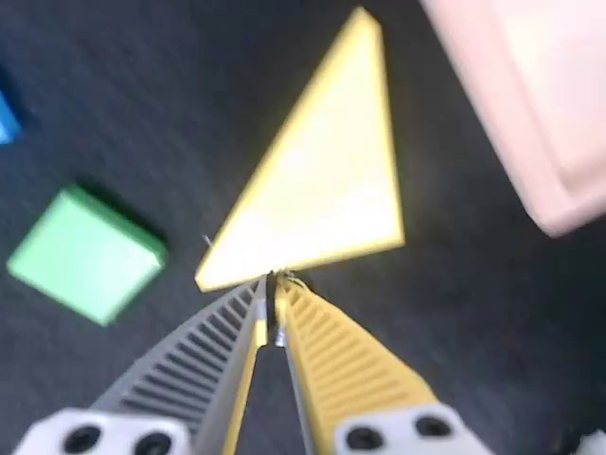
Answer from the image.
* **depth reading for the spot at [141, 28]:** 119 mm
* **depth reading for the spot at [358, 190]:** 141 mm
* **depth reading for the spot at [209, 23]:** 119 mm
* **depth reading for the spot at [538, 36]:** 116 mm
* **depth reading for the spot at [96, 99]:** 128 mm
